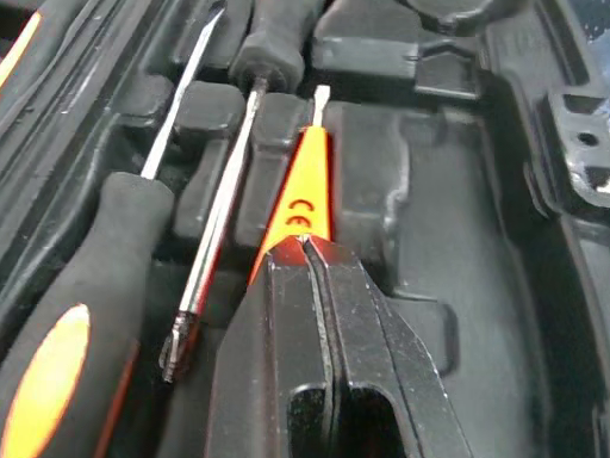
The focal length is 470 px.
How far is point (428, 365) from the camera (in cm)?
7.3
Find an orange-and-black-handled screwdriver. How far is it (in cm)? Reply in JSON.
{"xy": [39, 439], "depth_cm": 7.9}
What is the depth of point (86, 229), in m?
0.114
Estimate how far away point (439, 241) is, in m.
0.129
